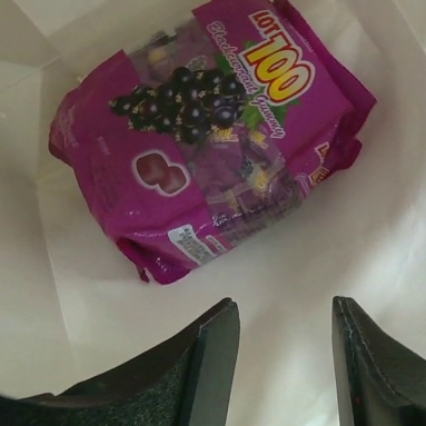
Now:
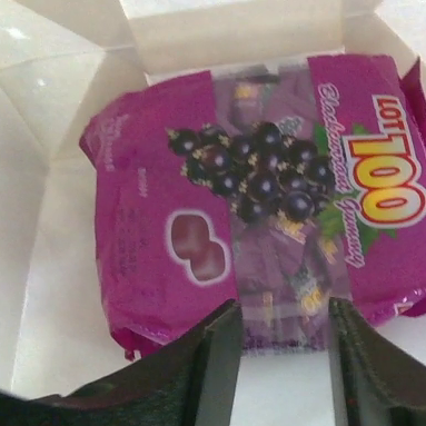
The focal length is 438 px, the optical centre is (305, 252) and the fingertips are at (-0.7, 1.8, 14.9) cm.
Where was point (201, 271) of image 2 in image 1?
[169, 187]
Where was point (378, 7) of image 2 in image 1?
out of view
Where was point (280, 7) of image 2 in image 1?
out of view
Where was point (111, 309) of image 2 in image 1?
[111, 229]
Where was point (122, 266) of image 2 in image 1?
[109, 202]
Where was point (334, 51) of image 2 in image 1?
out of view
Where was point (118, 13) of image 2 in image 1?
[38, 35]
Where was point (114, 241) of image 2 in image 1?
[97, 191]
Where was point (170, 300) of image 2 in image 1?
[153, 211]
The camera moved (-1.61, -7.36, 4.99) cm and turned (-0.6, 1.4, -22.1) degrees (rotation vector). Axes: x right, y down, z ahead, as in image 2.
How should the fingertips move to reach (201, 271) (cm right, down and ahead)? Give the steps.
Same point in image 1: (169, 187)
Lens distortion: small
With the camera's turn undone = (169, 187) rotated by (0.6, -1.4, 22.1) degrees = (193, 133)
Shift in y = 133 - 271 = -138 px
Pixels from centre = 133 - 252 = -119 px
Depth = (focal length * move down - pixels from centre * move ahead) / shift = (438 * (-7.36) - (-119) * 4.99) / (-138) = (-3223.68 - (-593.81)) / (-138) = -2629.87 / (-138) = 19.1 cm
Right of the camera = (x - centre x) * depth / focal length = (201 - 305) * 19.1 / 438 = -4.5 cm
Down from the camera = (y - centre y) * depth / focal length = (271 - 252) * 19.1 / 438 = 0.8 cm
From the fingertips = (right, down, depth) - fingertips = (-4.5, 0.8, 19.1) - (-0.7, 1.8, 14.9) = (-3.8, -1.0, 4.2) cm
Between the fingers? no
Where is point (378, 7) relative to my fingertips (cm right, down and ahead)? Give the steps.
Same point in image 1: out of view, so can't triangulate
Depth ~ 21.9 cm
Right of the camera ~ 3.7 cm
Down from the camera ~ -12.4 cm
From the fingertips = (right, down, depth) - fingertips = (3.7, -12.4, 21.9) - (-0.7, 1.8, 14.9) = (4.4, -14.2, 7.0) cm
Between the fingers? no
